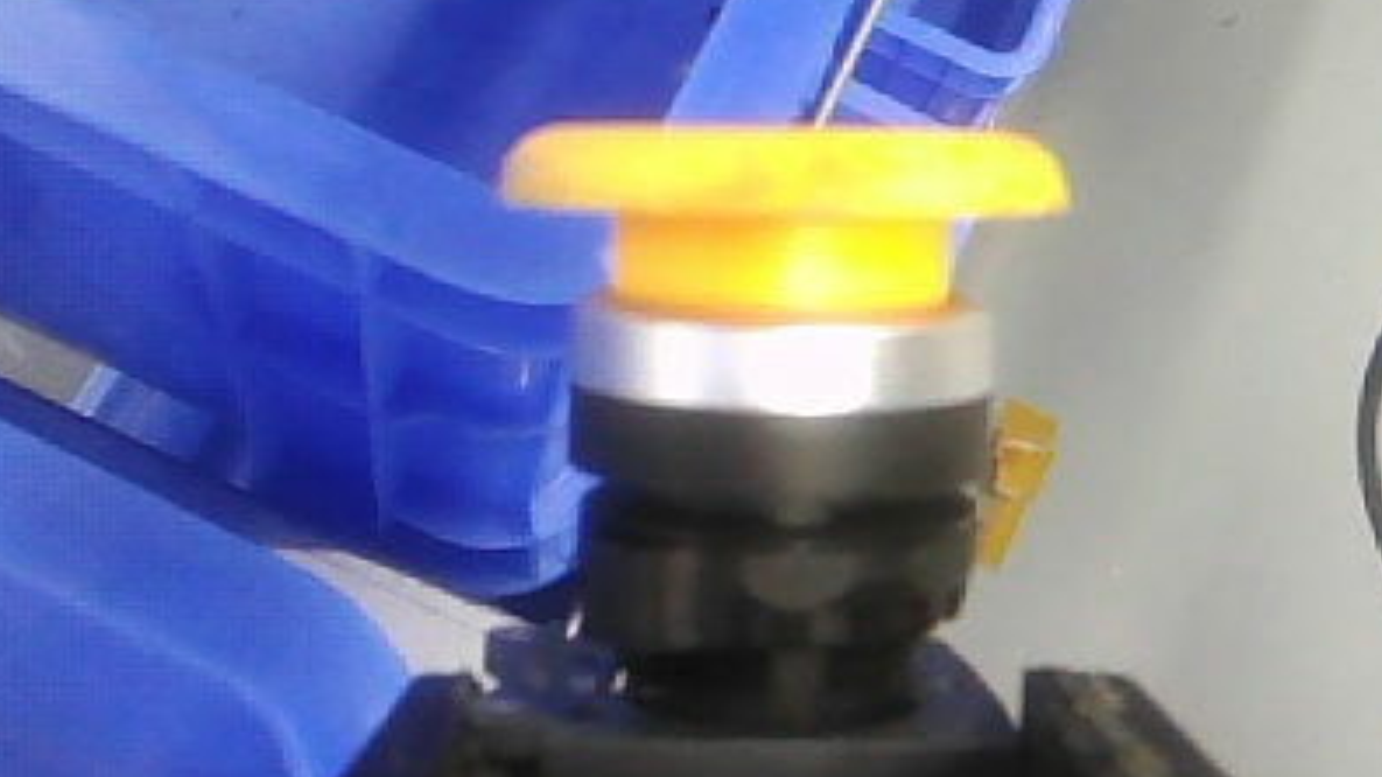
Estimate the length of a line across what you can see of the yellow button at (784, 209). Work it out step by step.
Actual span: about 1.2 cm
Opposite edges: (783, 314), (786, 128)
Span in the image = sqrt((786 - 783)^2 + (314 - 128)^2) = 186 px
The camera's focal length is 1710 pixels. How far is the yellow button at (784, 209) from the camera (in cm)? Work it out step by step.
Depth = focal length * actual span / span in the image = 1710 * 1.2 / 186 = 11.0 cm
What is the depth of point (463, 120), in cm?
39.9
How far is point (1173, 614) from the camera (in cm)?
122.1
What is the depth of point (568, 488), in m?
0.333
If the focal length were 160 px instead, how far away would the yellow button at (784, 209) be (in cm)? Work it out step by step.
Depth = focal length * actual span / span in the image = 160 * 1.2 / 186 = 1.0 cm
